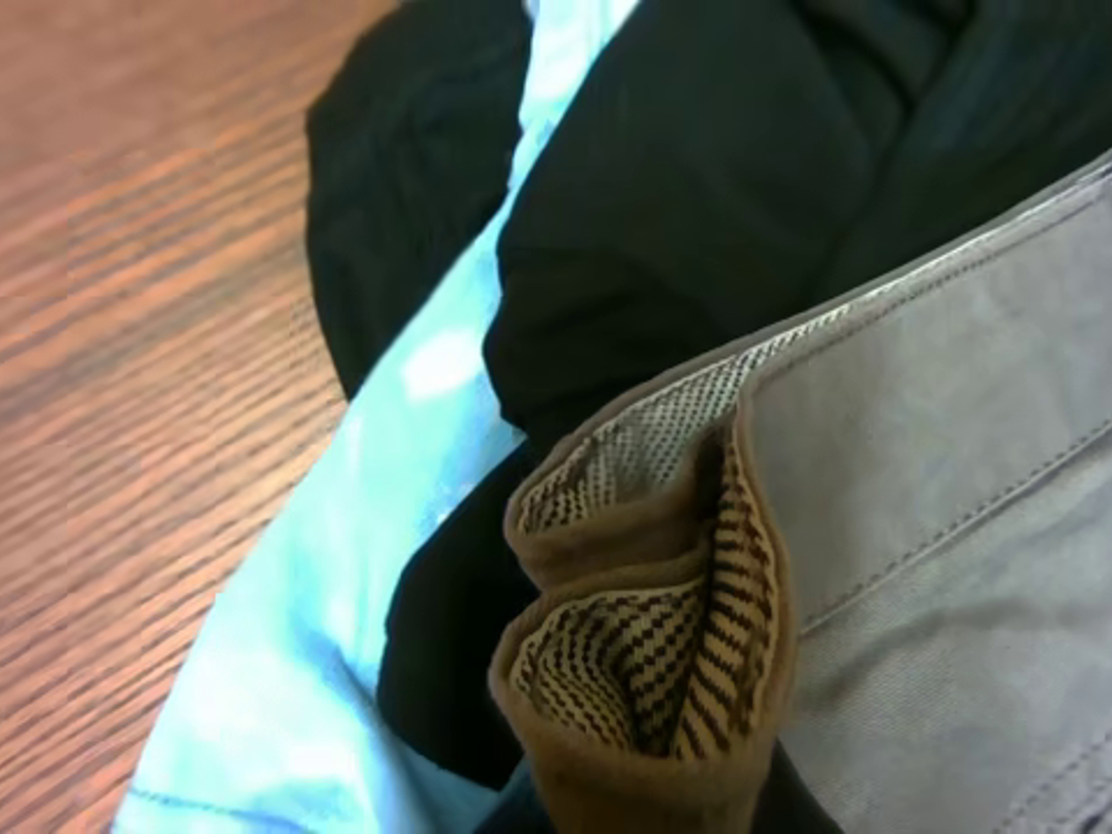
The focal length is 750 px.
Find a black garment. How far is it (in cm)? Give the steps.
Position in the image: (411, 126)
Endpoints: (311, 183), (497, 207)
Span in pixels = sqrt((497 - 311)**2 + (207 - 183)**2) = 188 px
Actual span ~ 4.0 cm
Depth = focal length * actual span / span in pixels = 750 * 4.0 / 188 = 16.0 cm
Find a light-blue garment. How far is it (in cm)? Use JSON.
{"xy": [272, 756], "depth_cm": 14.6}
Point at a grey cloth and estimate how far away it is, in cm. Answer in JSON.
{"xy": [1069, 432], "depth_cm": 15.5}
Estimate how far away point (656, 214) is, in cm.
15.9
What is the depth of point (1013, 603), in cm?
14.8
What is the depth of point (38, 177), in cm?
15.9
